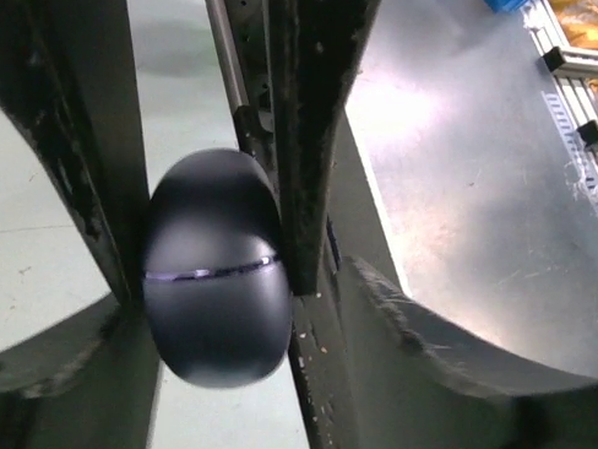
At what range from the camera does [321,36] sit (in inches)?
2.60

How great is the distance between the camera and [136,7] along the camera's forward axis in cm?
47.2

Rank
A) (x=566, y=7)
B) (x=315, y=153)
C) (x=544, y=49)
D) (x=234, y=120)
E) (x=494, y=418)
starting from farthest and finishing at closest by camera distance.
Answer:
(x=566, y=7) > (x=544, y=49) > (x=234, y=120) > (x=315, y=153) > (x=494, y=418)

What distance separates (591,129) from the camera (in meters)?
0.722

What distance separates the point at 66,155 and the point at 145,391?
0.067 metres

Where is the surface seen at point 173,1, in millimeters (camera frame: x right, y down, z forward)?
(-122, -216, 495)

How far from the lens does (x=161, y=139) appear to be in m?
0.436

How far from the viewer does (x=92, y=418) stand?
0.084 metres

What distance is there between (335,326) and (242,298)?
0.366 meters

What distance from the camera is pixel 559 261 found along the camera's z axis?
61.1 centimetres

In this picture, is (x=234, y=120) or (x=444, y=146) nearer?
(x=234, y=120)

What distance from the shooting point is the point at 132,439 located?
0.110 metres

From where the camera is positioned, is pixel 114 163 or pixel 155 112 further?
pixel 155 112

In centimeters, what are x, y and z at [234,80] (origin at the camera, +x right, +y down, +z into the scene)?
(-6.2, -13.7, 49.3)

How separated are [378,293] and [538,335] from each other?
0.500 m

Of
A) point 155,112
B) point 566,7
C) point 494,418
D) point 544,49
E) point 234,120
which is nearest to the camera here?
point 494,418

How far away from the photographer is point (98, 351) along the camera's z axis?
8.6cm

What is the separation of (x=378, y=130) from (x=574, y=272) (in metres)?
0.280

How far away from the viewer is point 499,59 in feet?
2.347

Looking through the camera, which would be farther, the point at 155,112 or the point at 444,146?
the point at 444,146

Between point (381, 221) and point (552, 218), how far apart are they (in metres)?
0.250

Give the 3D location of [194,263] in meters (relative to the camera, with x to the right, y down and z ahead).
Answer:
(-0.018, 0.006, 0.088)

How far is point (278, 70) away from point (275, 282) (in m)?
0.038
